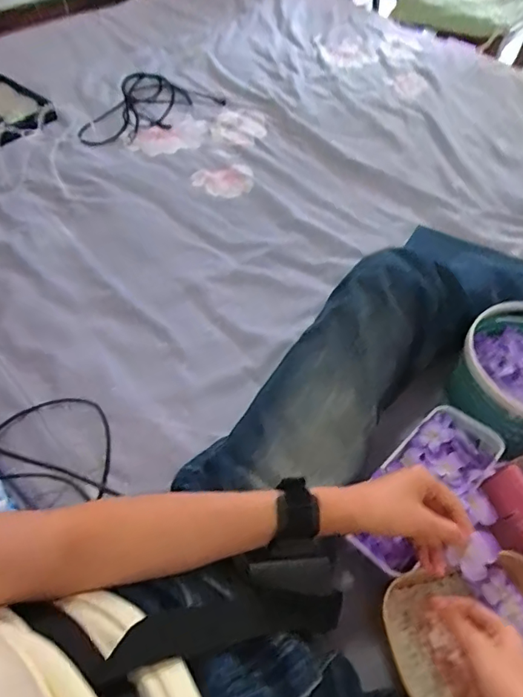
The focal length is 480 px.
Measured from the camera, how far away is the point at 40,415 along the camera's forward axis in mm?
618

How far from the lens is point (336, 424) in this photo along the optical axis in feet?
1.617

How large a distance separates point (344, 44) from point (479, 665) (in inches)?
54.06

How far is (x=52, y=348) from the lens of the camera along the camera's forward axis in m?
0.698

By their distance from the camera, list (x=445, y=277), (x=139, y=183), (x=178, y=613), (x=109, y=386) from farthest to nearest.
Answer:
(x=139, y=183) → (x=109, y=386) → (x=445, y=277) → (x=178, y=613)

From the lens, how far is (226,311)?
0.753m

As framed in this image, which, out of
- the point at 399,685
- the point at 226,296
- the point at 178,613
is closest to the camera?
the point at 178,613

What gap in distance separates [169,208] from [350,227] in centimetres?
33.1

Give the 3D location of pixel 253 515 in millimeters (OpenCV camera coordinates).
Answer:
(-7, 137, 395)

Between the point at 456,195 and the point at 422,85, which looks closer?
the point at 456,195

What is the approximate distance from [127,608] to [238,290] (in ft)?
1.702

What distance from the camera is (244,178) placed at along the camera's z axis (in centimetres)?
92.6

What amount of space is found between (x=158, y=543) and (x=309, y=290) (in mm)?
507

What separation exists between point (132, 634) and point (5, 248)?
26.73 inches

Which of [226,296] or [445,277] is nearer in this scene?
[445,277]

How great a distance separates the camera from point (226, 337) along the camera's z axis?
0.711 metres

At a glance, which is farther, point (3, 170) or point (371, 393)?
point (3, 170)

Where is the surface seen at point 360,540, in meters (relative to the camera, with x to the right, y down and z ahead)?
(0.102, 0.198, 0.497)

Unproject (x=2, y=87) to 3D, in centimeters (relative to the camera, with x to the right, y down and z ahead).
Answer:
(-52.8, -53.2, 98.2)

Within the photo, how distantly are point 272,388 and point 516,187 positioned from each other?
73.6cm

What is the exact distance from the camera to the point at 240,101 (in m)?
1.075

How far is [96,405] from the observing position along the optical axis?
2.089 feet

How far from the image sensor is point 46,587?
332mm
